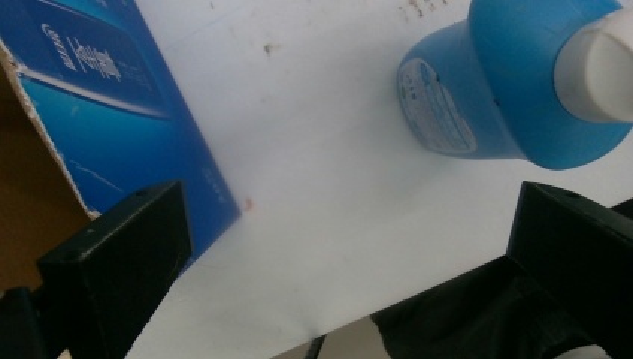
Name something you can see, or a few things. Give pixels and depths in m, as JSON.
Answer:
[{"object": "blue bottle", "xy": [515, 96], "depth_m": 0.119}]

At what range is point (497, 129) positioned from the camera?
0.138 metres

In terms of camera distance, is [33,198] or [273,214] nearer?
[33,198]

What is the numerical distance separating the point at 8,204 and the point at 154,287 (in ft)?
0.619

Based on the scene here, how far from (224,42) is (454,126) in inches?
7.86

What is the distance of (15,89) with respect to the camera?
0.401 ft

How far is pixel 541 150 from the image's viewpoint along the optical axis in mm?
126

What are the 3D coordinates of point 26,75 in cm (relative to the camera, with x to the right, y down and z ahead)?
(-11.4, -4.1, 12.6)

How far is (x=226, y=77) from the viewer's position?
0.909 feet

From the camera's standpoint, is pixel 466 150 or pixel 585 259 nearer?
pixel 585 259

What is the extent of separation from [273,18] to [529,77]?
21.5 cm

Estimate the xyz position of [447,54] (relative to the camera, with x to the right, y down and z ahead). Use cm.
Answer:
(6.6, -6.3, 16.3)

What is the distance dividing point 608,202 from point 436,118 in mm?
211

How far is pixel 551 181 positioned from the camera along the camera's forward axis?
285 mm

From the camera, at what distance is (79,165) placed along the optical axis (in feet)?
0.443

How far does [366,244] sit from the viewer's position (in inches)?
11.70

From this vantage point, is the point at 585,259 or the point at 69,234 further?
the point at 69,234

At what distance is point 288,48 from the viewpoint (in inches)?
10.74
